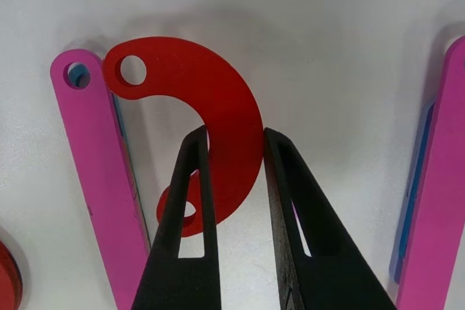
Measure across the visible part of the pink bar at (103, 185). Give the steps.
True span ≈ 2.1 cm
Edges: (82, 191), (133, 177)
Span in pixels = √((133 - 82)² + (191 - 177)²) = 53 px
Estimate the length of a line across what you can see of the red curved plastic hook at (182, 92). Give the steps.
True span ≈ 6.2 cm
Edges: (139, 38), (254, 181)
Span in pixels = √((254 - 139)² + (181 - 38)²) = 184 px
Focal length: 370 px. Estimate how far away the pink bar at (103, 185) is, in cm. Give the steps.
Depth = focal length · true span / span in pixels = 370 · 2.1 / 53 = 14.7 cm
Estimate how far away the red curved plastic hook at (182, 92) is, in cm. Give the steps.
Depth = focal length · true span / span in pixels = 370 · 6.2 / 184 = 12.5 cm
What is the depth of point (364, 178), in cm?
15.6
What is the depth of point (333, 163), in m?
0.15
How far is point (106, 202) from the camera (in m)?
0.15
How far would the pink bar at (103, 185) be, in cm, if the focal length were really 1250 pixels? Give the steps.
Depth = focal length · true span / span in pixels = 1250 · 2.1 / 53 = 49.5 cm
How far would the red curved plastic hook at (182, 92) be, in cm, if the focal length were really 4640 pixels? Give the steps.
Depth = focal length · true span / span in pixels = 4640 · 6.2 / 184 = 156.3 cm
